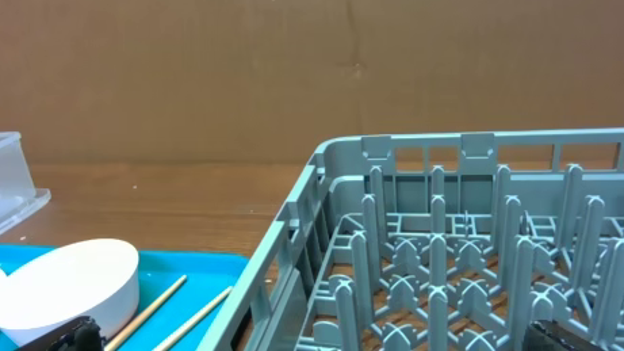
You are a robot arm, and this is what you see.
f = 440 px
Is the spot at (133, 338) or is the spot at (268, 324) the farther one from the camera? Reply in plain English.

The spot at (133, 338), I'd say.

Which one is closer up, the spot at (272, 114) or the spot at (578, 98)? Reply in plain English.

The nearer one is the spot at (578, 98).

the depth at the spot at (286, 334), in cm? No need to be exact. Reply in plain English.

I'd say 29 centimetres.

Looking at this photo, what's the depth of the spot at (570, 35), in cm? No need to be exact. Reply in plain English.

I'd say 50 centimetres.

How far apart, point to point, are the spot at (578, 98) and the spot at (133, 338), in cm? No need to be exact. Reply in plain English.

roughly 55 centimetres

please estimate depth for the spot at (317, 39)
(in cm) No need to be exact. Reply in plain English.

Its depth is about 59 centimetres.

